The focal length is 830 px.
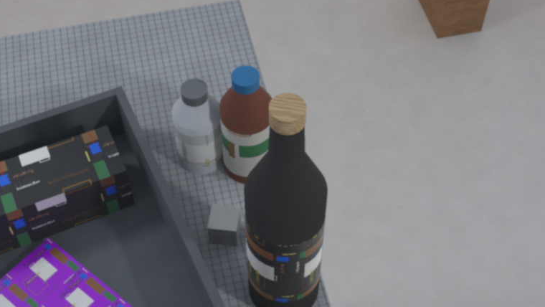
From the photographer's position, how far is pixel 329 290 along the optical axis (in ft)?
6.29

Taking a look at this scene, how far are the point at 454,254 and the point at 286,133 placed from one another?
4.593 feet

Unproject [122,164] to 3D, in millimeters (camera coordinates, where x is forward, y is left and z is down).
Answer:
(910, 165, 12)

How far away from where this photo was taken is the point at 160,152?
3.313 feet

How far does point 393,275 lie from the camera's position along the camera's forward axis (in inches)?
76.33

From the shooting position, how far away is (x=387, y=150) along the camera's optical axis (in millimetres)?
2161

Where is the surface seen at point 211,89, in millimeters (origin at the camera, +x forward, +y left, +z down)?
(1072, 79, -83)

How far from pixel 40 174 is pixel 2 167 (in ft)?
0.15

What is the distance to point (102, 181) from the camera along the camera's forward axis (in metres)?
0.90

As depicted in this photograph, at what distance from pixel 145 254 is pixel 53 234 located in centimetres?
10.9

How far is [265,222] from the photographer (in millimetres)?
732

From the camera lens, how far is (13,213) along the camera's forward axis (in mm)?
877

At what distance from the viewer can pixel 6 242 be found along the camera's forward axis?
0.91 m

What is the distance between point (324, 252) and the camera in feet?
6.49

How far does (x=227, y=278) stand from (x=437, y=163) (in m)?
1.32

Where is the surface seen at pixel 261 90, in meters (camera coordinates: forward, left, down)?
(0.893, 0.012, -0.068)
